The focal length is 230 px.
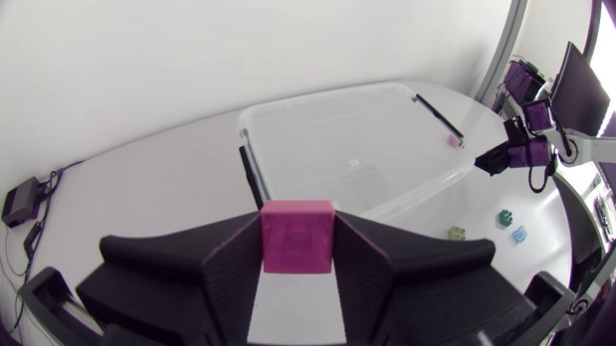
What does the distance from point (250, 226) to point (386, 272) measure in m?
0.050

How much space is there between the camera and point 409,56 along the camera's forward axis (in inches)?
26.85

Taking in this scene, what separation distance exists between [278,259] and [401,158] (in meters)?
0.433

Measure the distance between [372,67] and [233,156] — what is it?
520mm

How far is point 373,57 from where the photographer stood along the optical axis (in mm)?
623

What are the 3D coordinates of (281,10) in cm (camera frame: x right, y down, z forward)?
(-5.6, -35.9, 40.3)

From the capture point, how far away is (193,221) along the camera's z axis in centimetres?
35.3

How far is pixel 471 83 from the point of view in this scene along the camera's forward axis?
1057mm

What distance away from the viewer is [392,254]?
0.049m

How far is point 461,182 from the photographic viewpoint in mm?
451

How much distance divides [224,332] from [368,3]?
0.677m

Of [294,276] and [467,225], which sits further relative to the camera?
[467,225]

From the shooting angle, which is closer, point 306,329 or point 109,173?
point 306,329

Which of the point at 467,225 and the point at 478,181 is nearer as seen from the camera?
the point at 467,225

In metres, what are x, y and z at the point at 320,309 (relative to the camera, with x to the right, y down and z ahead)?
(0.021, 0.200, 0.286)

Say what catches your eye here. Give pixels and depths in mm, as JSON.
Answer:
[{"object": "container", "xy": [336, 94], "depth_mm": 308}]

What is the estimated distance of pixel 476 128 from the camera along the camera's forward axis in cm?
60.1

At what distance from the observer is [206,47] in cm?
39.5
